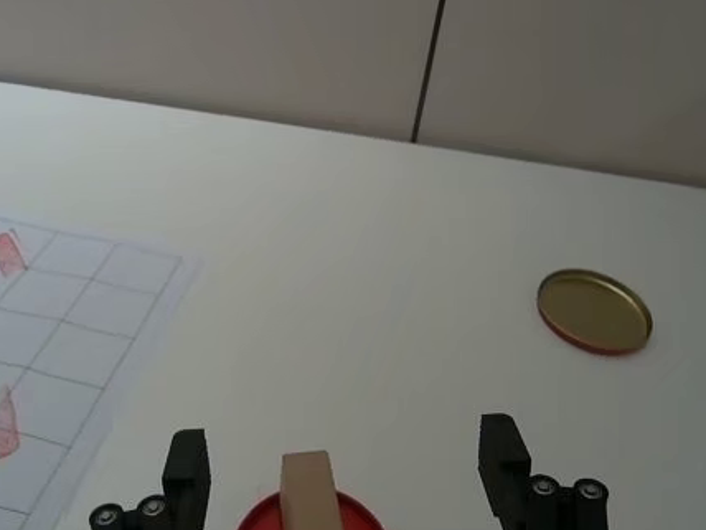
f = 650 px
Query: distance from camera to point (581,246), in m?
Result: 0.404 m
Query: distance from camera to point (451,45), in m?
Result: 0.428 m
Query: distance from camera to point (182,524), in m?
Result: 0.146 m
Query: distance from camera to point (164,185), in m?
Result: 0.401 m
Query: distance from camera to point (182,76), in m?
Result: 0.466 m
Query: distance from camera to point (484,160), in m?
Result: 0.456 m
